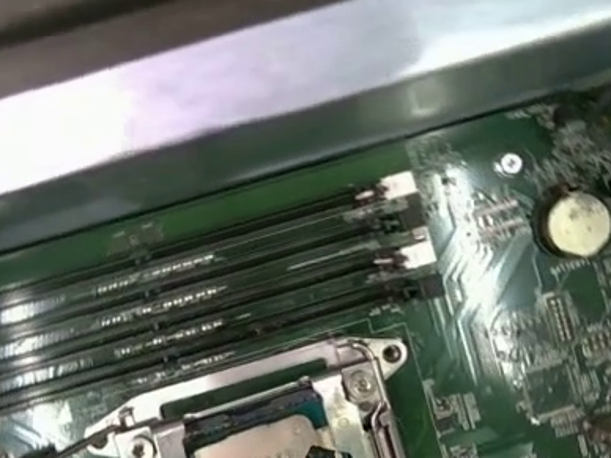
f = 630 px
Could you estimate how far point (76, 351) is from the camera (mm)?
186 mm.
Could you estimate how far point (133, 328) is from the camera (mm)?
187 mm.
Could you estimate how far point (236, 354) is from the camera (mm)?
190 mm.
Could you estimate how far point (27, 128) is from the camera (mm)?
42 mm.
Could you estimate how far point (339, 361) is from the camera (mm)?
193 mm.
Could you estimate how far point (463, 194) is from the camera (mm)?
201 mm.
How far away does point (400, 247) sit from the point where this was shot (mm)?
184 mm.
